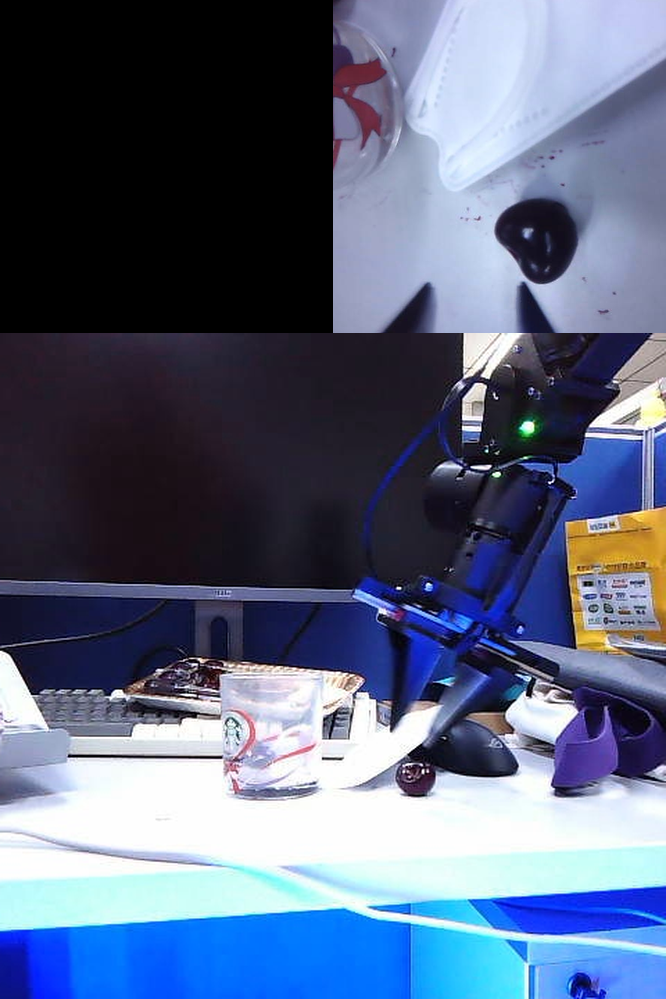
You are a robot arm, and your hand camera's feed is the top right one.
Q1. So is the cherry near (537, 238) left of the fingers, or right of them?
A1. right

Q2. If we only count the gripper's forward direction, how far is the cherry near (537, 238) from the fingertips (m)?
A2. approx. 0.023 m

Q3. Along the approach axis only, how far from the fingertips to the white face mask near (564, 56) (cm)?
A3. approx. 3.8 cm

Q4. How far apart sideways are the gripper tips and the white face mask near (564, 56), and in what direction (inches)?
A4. 1.0 in right

